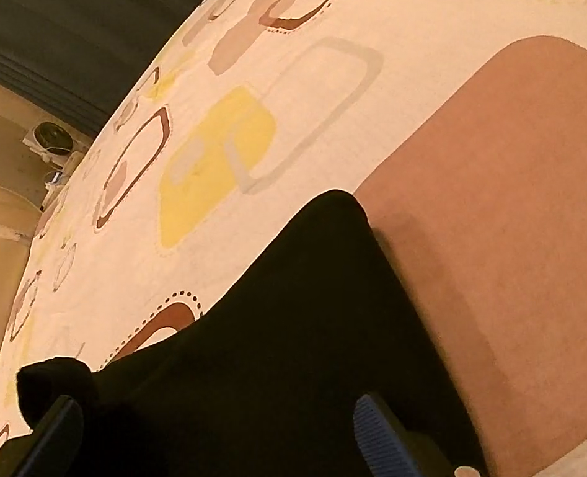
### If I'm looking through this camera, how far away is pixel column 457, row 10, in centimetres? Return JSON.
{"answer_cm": 23.4}

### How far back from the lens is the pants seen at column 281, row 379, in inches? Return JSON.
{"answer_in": 6.4}

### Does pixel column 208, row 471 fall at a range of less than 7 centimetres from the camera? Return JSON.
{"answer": false}

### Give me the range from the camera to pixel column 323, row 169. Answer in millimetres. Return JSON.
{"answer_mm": 258}

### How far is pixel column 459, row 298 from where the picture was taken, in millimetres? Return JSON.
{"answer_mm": 151}

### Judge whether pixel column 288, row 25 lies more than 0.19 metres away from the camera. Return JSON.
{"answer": true}

